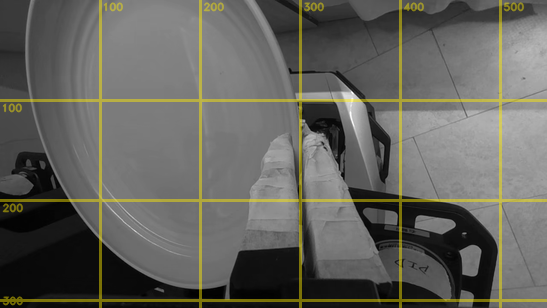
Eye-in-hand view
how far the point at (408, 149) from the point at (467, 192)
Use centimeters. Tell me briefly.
Roughly 25.8 cm in a straight line.
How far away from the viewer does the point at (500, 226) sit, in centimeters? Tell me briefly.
About 97.7 cm.
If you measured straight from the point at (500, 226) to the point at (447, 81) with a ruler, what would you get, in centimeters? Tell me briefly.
approx 55.5 cm
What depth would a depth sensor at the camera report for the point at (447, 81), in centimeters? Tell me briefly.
It's 92.5 cm away.
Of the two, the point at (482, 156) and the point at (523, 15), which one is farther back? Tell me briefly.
The point at (482, 156) lies farther out.
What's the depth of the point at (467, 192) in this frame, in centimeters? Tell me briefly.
Estimated at 98.7 cm.
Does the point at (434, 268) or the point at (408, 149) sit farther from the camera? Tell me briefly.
The point at (408, 149), I'd say.
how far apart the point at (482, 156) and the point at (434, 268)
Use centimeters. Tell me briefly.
About 91.4 cm apart.
